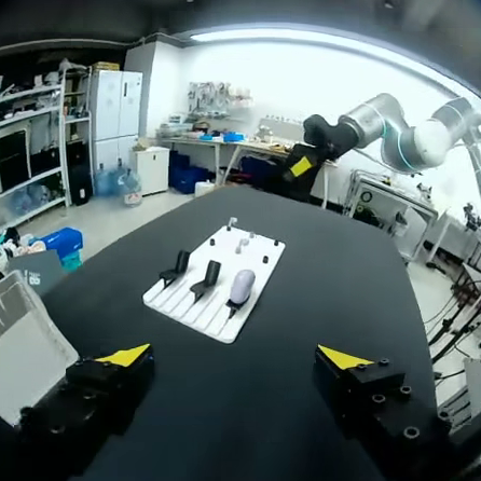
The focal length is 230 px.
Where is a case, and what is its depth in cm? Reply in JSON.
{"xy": [243, 286], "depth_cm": 31.2}
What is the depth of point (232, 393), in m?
0.24
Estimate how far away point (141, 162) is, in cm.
244.4
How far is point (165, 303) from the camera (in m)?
0.33
